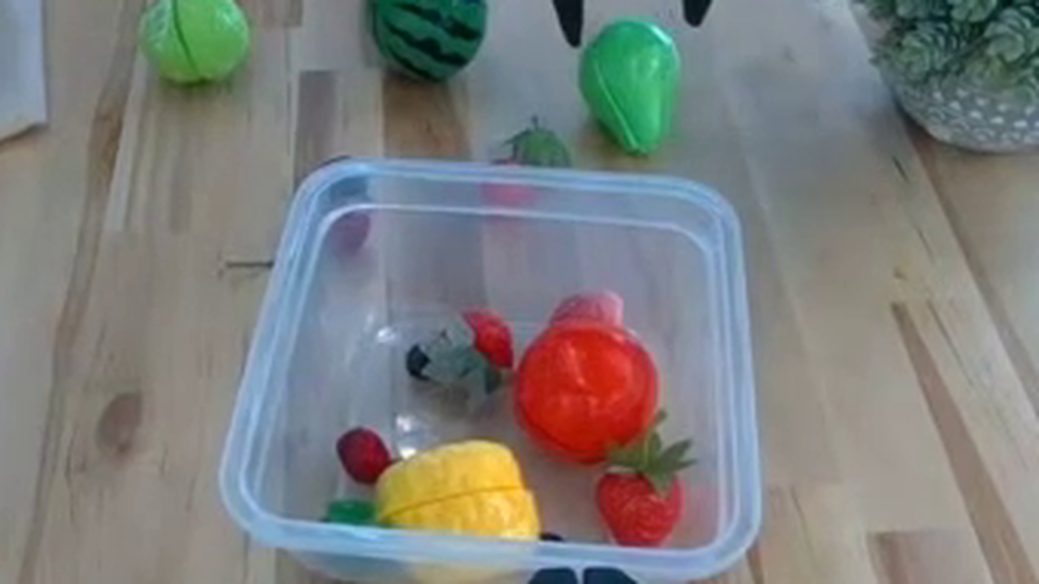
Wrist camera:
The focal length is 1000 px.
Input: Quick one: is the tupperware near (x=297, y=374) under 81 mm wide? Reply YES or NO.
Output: NO
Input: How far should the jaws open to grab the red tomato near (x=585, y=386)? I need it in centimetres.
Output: roughly 5.4 cm
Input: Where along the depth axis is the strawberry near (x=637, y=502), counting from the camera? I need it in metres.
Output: roughly 0.359 m
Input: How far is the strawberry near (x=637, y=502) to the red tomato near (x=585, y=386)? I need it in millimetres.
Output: roughly 46 mm
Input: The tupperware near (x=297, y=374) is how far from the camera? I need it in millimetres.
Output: roughly 364 mm
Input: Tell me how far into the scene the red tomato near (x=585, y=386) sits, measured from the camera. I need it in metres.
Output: roughly 0.364 m
